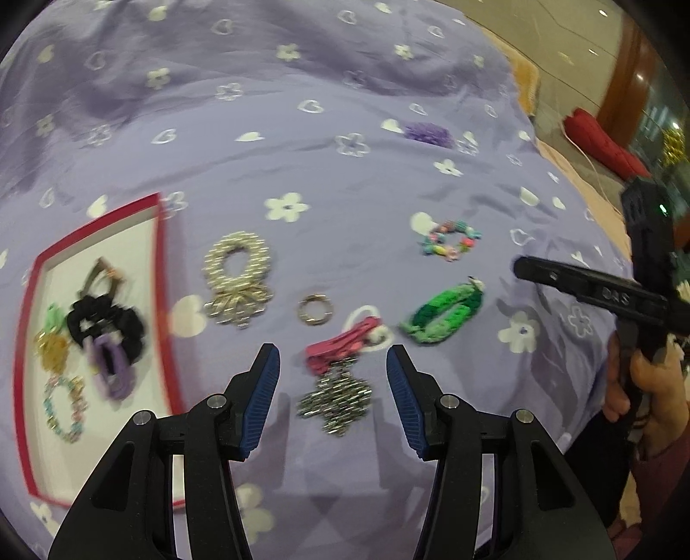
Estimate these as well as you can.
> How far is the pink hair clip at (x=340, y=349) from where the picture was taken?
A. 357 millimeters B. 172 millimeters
B
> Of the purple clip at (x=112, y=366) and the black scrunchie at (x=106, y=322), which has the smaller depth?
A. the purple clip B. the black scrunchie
A
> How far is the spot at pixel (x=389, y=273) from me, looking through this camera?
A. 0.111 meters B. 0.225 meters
B
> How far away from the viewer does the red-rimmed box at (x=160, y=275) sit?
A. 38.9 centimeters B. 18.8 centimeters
B
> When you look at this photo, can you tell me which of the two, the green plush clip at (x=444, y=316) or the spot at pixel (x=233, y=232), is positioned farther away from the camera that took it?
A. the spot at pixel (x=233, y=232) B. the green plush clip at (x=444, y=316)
A
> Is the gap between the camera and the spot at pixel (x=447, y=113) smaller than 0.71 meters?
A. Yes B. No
A
